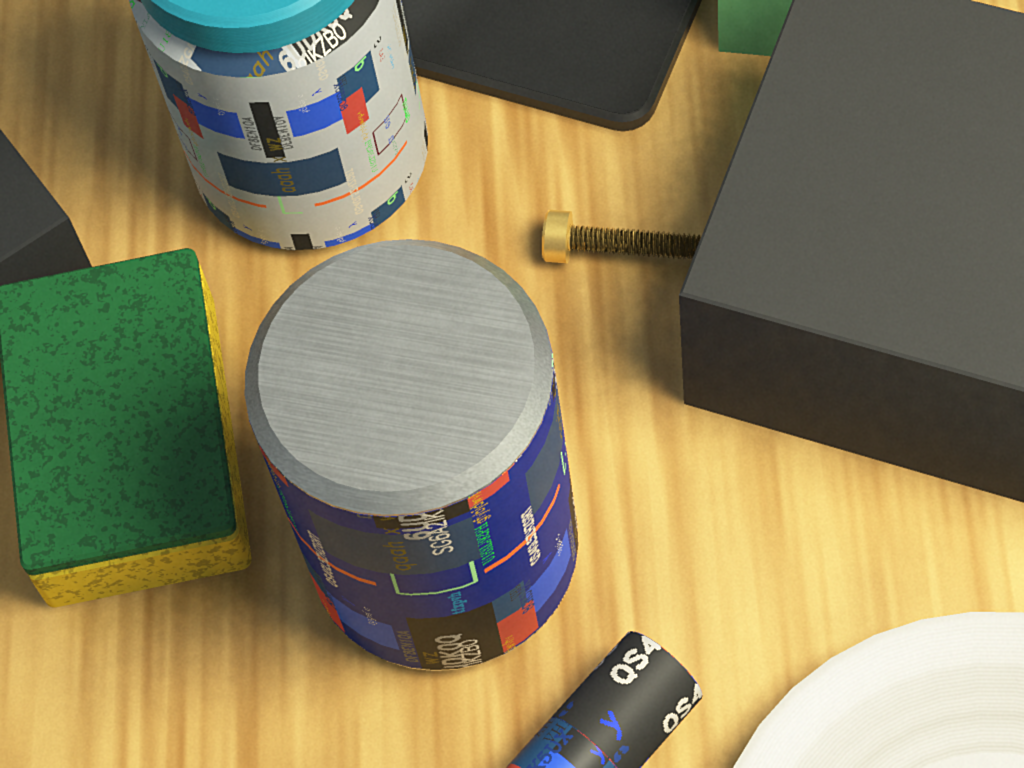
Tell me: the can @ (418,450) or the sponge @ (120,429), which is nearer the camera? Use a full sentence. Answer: In the comparison between the can @ (418,450) and the sponge @ (120,429), the closer to the camera is the can.
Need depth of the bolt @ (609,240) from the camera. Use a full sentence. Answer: The z-distance from the camera to the bolt @ (609,240) is 28.0 inches.
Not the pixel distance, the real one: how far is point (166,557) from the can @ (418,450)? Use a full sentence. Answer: Point (166,557) and the can @ (418,450) sit about 4.8 inches from each other.
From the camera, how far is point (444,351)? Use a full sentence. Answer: Along the camera's viewing axis, point (444,351) is 23.0 inches out.
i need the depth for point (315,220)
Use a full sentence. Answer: The image puts point (315,220) at a depth of 27.9 inches.
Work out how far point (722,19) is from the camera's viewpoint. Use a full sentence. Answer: Point (722,19) has a depth from the camera of 28.9 inches.
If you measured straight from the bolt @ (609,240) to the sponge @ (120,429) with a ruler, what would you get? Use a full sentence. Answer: distance from the bolt @ (609,240) to the sponge @ (120,429) is roughly 5.9 inches
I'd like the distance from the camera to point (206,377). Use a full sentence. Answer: Point (206,377) has a depth from the camera of 26.7 inches.
